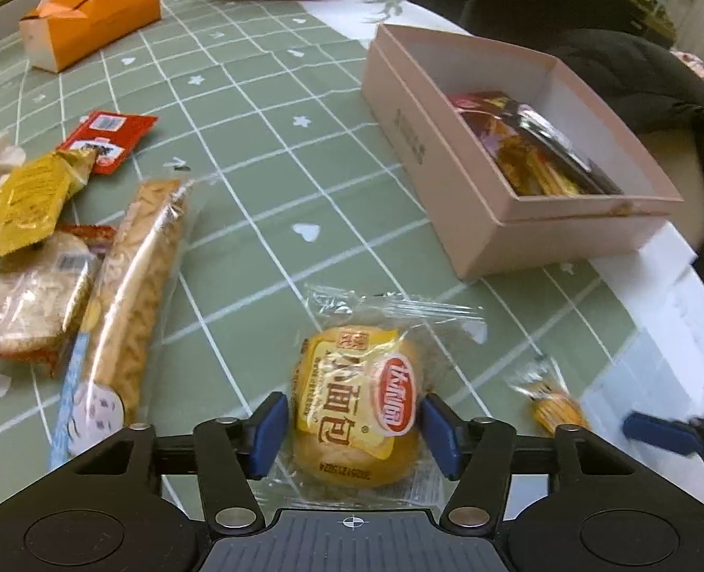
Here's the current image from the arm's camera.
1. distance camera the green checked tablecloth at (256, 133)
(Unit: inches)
10.6
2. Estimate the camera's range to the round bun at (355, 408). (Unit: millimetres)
131
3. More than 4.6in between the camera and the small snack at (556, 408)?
Yes.
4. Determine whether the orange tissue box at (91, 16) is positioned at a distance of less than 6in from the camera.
No.
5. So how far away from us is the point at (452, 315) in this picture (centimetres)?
21.5
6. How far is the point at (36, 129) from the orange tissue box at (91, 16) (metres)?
0.154
